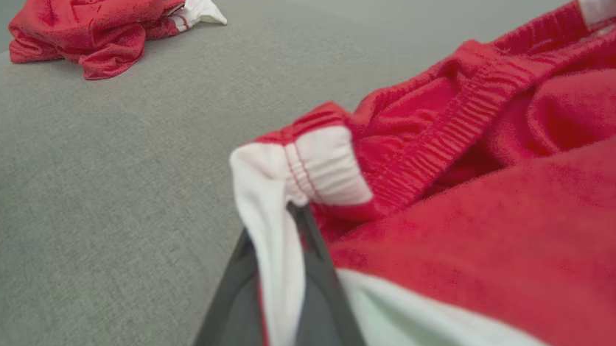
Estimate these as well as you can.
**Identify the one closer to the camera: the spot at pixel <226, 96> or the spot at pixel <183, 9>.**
the spot at pixel <226, 96>

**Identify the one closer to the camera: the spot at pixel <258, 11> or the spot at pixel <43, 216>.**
the spot at pixel <43, 216>

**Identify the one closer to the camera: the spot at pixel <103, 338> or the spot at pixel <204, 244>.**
the spot at pixel <103, 338>

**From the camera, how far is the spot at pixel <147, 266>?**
6.3 inches

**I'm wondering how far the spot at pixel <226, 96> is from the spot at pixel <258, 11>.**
9.0 inches

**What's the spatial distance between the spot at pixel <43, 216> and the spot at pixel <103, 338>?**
3.5 inches

